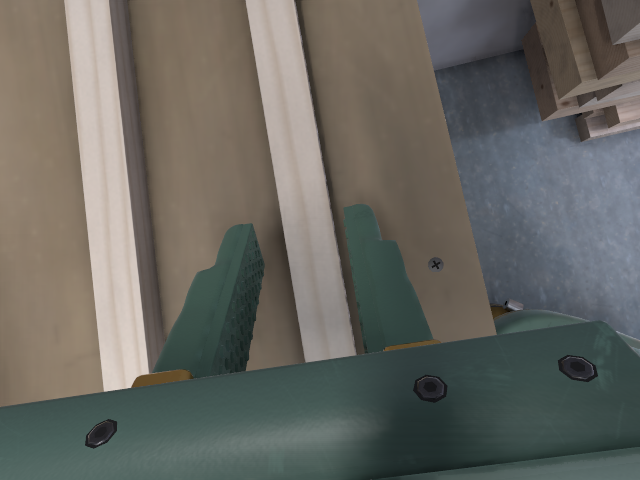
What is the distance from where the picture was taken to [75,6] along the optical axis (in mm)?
186

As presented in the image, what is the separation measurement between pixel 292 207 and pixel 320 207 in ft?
0.041

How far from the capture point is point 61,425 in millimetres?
64

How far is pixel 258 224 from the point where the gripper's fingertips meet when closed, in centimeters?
4.7

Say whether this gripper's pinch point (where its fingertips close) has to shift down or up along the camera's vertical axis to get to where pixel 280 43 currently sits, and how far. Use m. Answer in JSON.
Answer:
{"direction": "up", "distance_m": 0.087}

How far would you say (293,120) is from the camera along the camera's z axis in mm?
176

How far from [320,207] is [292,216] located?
1.3 cm

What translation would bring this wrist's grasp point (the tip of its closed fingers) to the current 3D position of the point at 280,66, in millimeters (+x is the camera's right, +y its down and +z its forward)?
(-11, -77, 25)

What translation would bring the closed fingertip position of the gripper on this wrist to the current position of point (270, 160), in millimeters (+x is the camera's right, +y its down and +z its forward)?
(-18, -38, 42)

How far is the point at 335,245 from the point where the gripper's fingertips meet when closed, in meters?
0.024

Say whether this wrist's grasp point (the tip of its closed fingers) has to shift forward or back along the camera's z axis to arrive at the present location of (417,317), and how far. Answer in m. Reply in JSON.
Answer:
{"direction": "back", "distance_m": 0.064}

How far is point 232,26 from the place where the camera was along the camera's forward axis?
0.653ft

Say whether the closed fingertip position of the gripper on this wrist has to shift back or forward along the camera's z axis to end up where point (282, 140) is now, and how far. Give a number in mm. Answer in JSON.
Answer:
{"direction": "forward", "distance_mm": 23}

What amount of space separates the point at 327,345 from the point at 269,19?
14.8 centimetres

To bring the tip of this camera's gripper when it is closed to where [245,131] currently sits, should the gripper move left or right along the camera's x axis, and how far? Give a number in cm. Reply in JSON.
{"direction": "left", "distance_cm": 3.0}

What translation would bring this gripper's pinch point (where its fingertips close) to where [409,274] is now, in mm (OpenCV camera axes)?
(49, 17, 34)

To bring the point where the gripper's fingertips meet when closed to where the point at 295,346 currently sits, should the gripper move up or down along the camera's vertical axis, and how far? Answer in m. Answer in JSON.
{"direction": "down", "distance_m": 0.052}

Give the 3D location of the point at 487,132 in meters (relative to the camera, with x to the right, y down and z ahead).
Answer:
(0.422, -0.271, 0.995)

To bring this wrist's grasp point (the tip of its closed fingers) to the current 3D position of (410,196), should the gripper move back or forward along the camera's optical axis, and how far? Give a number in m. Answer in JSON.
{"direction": "forward", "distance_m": 0.036}

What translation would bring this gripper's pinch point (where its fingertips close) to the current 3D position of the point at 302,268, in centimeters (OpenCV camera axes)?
(-0.1, 1.4, 2.0)
